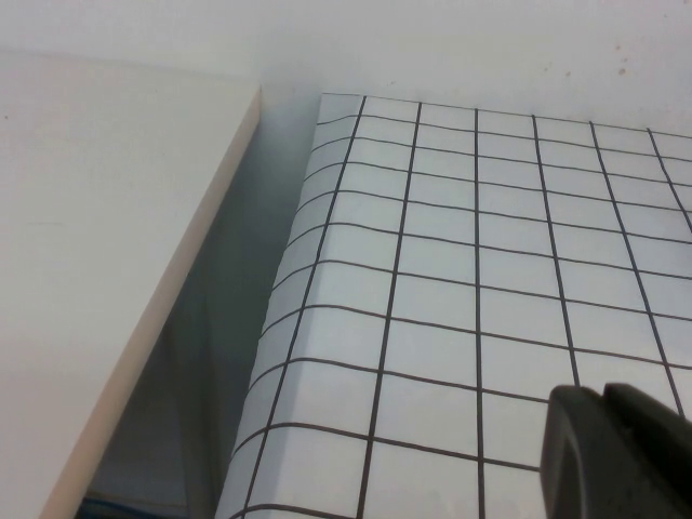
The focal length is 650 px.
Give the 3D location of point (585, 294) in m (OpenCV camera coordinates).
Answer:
(0.155, 0.017, 0.417)

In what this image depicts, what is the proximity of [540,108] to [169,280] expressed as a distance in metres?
0.37

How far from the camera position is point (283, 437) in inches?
12.87

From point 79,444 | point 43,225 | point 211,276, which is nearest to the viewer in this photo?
point 79,444

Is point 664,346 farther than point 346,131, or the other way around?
point 346,131

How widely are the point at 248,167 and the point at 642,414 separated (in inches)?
23.97

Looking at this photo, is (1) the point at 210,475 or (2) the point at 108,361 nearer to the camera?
(2) the point at 108,361

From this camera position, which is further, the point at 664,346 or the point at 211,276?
the point at 211,276

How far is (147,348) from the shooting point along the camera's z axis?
37.0 centimetres

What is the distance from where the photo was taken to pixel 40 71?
588 millimetres

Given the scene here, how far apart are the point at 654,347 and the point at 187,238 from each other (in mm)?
297

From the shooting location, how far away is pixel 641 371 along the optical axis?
0.37m

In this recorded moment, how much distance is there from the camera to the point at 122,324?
35.9 cm

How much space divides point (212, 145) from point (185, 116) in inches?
2.04

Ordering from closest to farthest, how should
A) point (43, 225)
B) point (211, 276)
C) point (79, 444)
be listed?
point (79, 444) < point (43, 225) < point (211, 276)

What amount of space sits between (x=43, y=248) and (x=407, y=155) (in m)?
0.28

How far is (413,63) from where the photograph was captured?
580mm

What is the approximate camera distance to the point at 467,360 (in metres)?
0.37

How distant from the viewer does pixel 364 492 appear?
0.30 meters

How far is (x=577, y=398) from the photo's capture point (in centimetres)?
10.4

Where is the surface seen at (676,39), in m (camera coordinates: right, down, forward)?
(0.271, -0.186, 0.534)

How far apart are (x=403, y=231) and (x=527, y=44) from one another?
0.22 meters

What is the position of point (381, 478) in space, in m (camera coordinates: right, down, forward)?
(0.018, 0.100, 0.310)
